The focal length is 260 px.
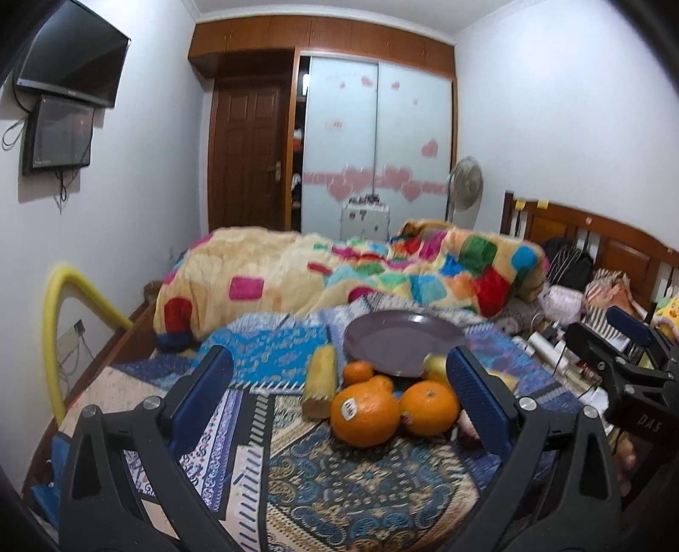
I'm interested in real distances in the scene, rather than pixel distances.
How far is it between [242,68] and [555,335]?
3.08 metres

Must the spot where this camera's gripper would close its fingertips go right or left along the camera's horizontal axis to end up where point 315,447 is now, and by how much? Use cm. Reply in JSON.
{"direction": "left", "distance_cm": 2.4}

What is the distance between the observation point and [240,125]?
7.489ft

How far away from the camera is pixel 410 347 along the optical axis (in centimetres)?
37.3

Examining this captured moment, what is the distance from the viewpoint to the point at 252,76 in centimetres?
209.7

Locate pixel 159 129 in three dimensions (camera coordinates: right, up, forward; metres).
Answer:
(-1.348, 1.074, 1.374)

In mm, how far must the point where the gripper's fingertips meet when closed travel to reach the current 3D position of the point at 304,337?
288

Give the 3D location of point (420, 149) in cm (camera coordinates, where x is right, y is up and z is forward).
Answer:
(72.7, 112.6, 209.5)

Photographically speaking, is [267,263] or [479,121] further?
[479,121]

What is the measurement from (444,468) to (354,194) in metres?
2.16

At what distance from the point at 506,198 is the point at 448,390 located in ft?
5.94

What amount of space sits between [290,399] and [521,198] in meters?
1.85

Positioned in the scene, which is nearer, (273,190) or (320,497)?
(320,497)

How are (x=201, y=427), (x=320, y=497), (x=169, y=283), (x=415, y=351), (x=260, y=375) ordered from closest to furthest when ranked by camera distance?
1. (x=201, y=427)
2. (x=320, y=497)
3. (x=260, y=375)
4. (x=415, y=351)
5. (x=169, y=283)

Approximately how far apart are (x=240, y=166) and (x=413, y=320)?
8.559 ft

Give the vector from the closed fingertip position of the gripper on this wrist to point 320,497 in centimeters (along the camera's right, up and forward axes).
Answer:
(-1.6, -14.6, 2.3)

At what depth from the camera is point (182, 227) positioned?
2.06m

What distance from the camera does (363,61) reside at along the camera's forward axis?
1.76 meters

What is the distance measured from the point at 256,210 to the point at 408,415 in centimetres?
269.3

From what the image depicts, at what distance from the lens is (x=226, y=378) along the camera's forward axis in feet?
0.33

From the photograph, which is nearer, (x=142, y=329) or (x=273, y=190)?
(x=142, y=329)

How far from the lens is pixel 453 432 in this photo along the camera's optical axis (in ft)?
0.72

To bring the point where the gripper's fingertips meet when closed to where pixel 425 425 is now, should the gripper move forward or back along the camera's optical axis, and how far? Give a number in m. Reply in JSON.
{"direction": "forward", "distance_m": 0.075}

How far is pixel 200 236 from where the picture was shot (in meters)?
2.55

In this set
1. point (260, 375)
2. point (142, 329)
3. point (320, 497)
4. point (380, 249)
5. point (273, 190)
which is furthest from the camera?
point (273, 190)

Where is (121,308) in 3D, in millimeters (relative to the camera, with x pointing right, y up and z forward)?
(-1261, -203, 1100)

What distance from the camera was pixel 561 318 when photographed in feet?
2.47
